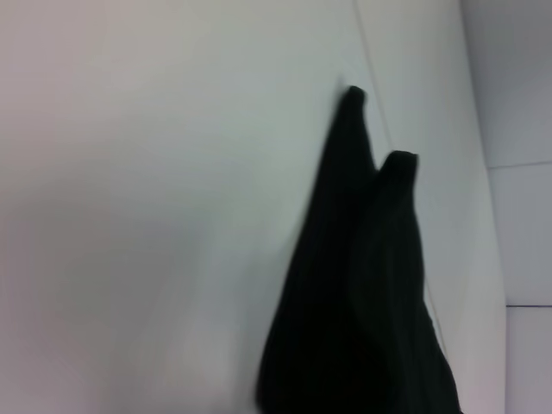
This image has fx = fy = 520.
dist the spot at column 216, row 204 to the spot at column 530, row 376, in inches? around 43.5 in
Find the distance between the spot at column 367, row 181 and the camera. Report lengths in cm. around 31.1 cm
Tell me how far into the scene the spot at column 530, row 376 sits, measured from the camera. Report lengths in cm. around 107.9 cm
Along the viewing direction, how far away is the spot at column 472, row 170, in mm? around 828 mm
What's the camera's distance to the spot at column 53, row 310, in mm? around 120 mm
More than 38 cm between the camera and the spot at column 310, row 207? no
